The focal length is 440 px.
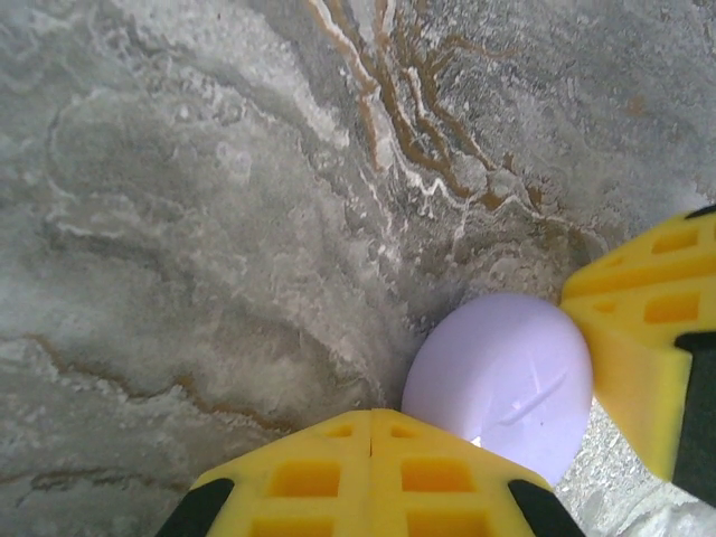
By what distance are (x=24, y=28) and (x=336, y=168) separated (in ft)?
0.168

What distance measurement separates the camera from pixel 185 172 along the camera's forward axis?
0.073m

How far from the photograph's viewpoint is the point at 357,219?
0.090m

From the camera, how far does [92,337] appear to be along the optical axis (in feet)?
0.228

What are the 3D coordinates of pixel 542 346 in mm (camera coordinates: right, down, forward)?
(37, 15, 86)

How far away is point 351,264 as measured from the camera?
0.298ft

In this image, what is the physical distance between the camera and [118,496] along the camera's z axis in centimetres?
7.5

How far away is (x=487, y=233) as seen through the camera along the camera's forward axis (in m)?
0.109

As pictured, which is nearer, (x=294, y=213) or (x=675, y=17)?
(x=294, y=213)

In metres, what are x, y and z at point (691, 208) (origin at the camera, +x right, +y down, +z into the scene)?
(0.121, -0.022, 0.156)

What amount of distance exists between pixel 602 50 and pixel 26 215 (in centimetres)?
14.0

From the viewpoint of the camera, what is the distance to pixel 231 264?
3.10 inches

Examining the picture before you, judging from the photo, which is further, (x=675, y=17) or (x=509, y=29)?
(x=675, y=17)

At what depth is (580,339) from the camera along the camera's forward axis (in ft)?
0.301

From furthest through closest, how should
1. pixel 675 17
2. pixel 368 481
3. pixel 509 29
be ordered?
pixel 675 17, pixel 509 29, pixel 368 481

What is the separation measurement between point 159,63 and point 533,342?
0.271 ft

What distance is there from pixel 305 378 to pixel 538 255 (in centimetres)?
7.2

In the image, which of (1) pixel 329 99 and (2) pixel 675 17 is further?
(2) pixel 675 17

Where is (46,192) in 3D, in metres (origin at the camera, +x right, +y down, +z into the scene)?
(-0.046, -0.011, 0.064)

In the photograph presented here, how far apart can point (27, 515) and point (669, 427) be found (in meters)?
0.105

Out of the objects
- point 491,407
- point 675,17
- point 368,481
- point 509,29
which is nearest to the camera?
point 368,481

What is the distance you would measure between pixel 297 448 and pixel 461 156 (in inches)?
2.81

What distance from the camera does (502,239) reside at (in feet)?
0.366
